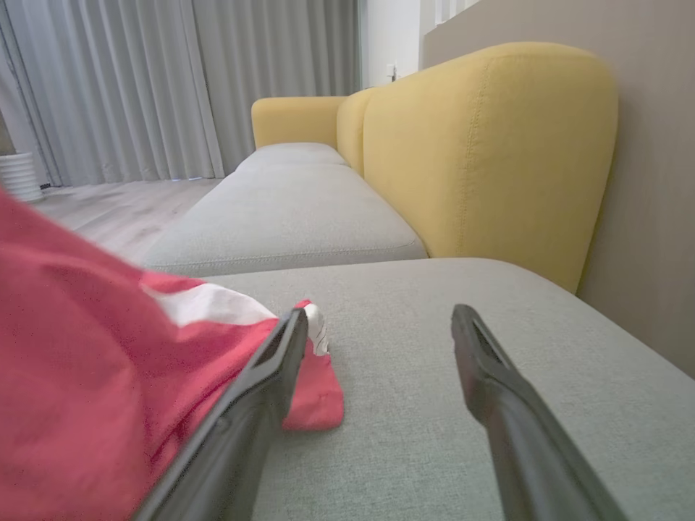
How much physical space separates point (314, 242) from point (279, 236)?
7.2 cm

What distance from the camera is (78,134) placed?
3.394m

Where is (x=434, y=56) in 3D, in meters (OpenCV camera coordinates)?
(0.379, -0.881, 1.582)

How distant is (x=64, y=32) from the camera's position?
313.7 centimetres

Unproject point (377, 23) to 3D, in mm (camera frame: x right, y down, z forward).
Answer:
(213, -1647, 2584)

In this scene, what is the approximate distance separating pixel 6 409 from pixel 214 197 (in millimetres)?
969

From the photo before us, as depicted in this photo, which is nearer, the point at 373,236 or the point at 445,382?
the point at 445,382

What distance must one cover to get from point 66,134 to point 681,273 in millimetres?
4316

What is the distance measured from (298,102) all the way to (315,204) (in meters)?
2.149

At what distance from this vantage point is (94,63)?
10.581 feet

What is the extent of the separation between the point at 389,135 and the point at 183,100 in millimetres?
2951

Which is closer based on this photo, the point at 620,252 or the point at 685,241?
the point at 685,241

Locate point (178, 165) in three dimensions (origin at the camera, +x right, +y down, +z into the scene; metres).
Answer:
(-1.583, -0.889, 3.552)

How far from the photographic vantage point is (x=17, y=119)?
3.159 m

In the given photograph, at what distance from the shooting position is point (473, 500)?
0.187 m

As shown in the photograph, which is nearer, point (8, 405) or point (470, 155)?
point (8, 405)

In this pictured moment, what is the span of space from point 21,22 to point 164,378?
4.320 meters

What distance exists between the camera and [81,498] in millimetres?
147

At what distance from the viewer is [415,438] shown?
0.225 meters

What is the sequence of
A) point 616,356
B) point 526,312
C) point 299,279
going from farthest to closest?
point 299,279 > point 526,312 > point 616,356

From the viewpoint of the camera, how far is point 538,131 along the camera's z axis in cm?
59.0

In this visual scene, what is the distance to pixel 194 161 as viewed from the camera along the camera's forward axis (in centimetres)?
355.6

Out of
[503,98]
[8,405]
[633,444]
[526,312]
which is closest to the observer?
[8,405]
